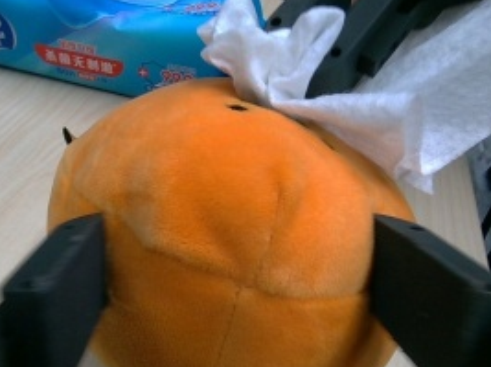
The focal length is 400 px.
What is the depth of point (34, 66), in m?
0.275
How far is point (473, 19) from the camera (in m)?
0.110
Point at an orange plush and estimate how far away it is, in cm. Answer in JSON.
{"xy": [239, 338], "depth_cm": 8.0}
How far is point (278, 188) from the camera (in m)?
0.080
